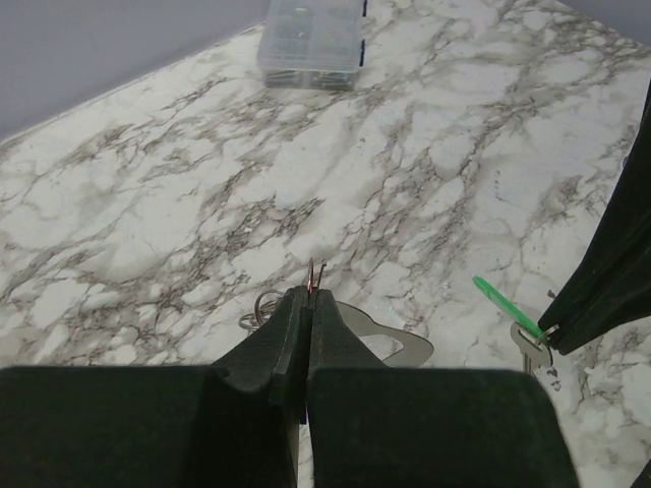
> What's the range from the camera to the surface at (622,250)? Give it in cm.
15
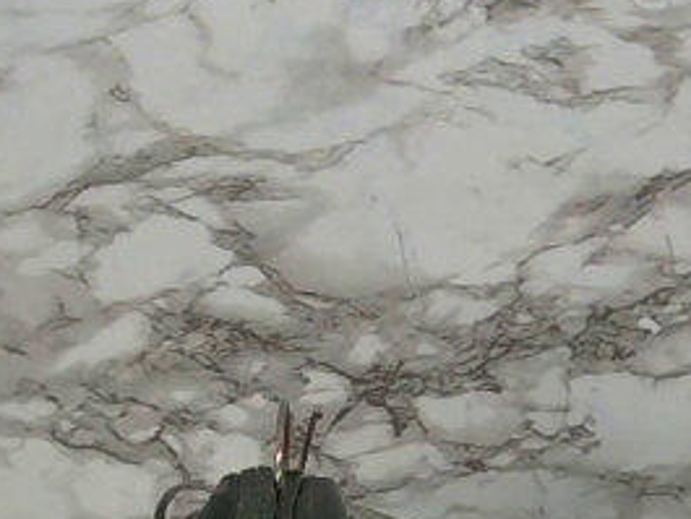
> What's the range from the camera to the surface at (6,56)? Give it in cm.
50
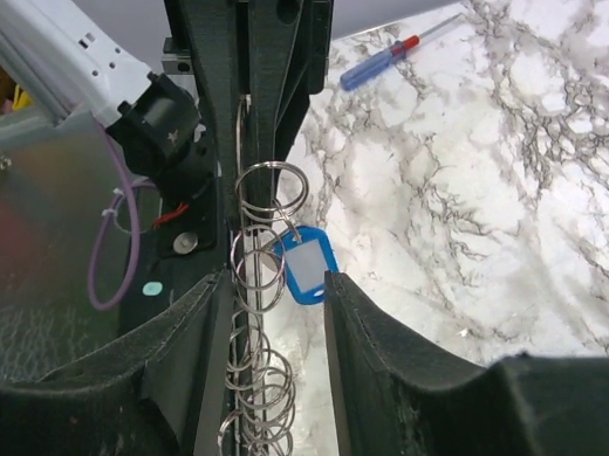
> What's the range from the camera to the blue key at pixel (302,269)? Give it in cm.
18
